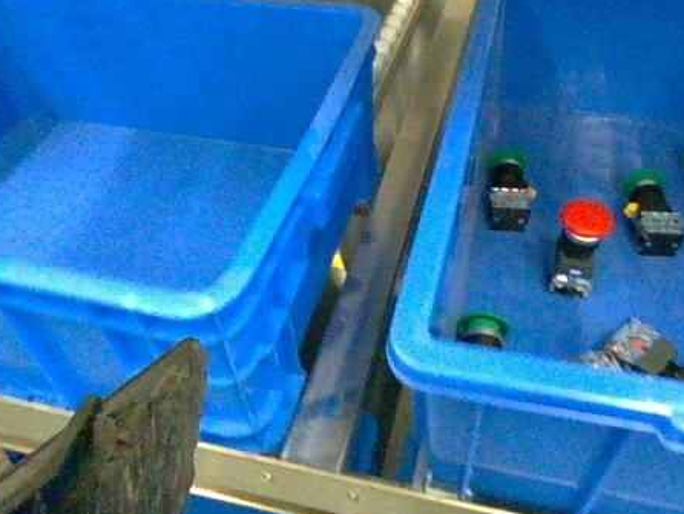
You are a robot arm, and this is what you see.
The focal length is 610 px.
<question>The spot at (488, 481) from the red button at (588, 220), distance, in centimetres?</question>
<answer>Straight line: 22.3 cm.</answer>
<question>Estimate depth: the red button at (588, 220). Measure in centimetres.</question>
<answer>Depth: 46.8 cm.</answer>
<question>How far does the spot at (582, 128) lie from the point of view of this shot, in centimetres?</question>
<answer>Depth: 65.1 cm.</answer>
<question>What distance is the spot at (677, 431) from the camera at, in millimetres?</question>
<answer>The spot at (677, 431) sits about 229 mm away.</answer>
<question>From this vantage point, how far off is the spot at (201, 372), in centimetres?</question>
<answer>Approximately 10.2 cm.</answer>
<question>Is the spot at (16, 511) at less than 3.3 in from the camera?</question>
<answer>yes</answer>
